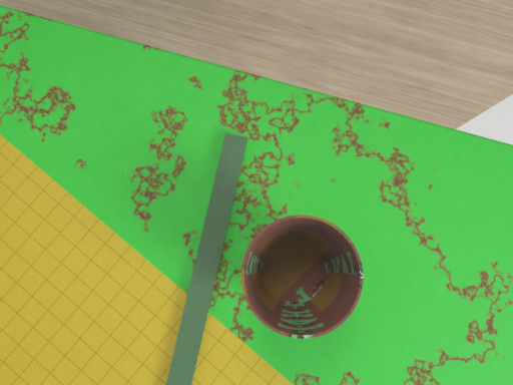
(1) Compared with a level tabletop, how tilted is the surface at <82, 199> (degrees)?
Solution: Approx. 2 degrees
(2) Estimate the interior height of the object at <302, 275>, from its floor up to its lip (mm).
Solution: Approx. 50 mm
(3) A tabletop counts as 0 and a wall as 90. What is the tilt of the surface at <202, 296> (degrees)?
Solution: Approx. 0 degrees
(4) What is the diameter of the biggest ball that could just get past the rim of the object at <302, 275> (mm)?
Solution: Approx. 55 mm
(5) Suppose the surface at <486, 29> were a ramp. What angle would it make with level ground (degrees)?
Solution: Approx. 90 degrees
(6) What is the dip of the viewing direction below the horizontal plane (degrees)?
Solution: Approx. 83 degrees
